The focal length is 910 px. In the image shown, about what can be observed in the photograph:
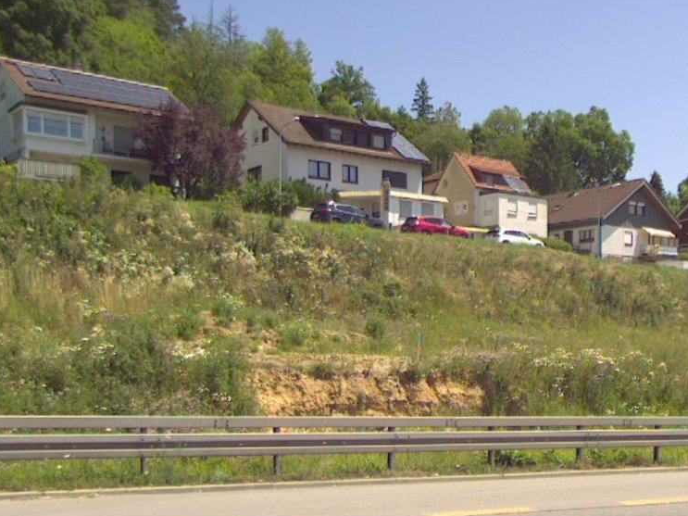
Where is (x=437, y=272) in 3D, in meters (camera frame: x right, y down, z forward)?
(4.38, 0.68, 42.53)

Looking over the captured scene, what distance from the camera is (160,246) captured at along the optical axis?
33452mm

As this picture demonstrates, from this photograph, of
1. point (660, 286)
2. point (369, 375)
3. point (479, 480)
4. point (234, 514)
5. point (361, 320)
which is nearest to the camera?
point (234, 514)

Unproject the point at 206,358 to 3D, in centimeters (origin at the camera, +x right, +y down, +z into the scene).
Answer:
(-254, 181, 1704)

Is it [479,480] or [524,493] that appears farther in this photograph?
[479,480]

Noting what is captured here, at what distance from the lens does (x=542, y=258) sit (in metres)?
49.7

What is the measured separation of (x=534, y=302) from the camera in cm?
4474

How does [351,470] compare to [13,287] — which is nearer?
[351,470]

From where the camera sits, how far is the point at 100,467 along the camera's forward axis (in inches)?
491

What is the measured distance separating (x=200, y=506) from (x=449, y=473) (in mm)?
5054

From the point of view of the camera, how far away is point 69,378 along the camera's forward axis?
52.0 ft

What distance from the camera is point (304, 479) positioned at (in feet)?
41.5

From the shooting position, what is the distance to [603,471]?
14604 mm

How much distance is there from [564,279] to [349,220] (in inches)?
483

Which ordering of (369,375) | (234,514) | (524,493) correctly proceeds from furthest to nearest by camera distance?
1. (369,375)
2. (524,493)
3. (234,514)

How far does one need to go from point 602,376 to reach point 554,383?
5.64 feet

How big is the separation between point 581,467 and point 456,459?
2.26 m

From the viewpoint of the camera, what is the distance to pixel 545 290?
152ft

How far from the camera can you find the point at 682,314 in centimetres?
5168

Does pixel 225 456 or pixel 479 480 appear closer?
pixel 479 480

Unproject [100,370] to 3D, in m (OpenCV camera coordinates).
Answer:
(-4.29, 1.91, 16.22)

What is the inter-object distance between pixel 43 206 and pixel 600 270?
3145 cm

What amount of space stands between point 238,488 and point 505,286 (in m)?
34.0
